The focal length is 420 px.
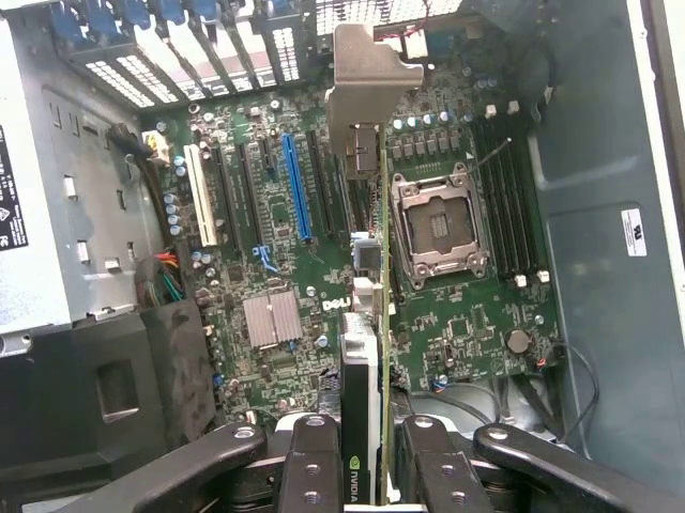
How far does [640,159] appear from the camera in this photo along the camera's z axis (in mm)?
246

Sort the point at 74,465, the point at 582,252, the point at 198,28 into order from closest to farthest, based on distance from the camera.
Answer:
the point at 74,465 → the point at 198,28 → the point at 582,252

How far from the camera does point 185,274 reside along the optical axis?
1.139 feet

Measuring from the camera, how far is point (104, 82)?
0.966 feet

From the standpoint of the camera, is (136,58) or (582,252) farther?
(582,252)

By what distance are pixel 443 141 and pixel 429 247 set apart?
0.093 m

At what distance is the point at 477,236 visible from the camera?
14.56 inches

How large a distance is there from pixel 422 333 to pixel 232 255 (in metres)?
0.180

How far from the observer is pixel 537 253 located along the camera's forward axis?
1.218 feet

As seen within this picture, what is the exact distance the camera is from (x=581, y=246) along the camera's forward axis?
1.059 feet

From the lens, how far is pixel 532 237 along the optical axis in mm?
371

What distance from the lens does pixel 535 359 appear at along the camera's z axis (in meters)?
0.375

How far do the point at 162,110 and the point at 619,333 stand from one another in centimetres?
40.1

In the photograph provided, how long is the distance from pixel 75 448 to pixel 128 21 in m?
0.244

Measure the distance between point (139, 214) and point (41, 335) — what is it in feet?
0.446

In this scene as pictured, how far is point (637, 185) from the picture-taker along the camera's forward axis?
0.253 m

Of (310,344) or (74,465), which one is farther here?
(310,344)

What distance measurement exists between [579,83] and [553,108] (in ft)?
0.133

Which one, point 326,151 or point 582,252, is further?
point 326,151

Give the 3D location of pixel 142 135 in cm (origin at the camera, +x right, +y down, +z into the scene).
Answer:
(-16.1, -10.3, 33.9)

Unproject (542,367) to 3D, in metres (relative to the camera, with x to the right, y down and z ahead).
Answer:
(0.172, 0.091, 0.359)

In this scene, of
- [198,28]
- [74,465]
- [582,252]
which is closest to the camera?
[74,465]

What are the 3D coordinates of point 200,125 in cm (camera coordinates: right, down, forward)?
(-12.2, -11.8, 36.3)
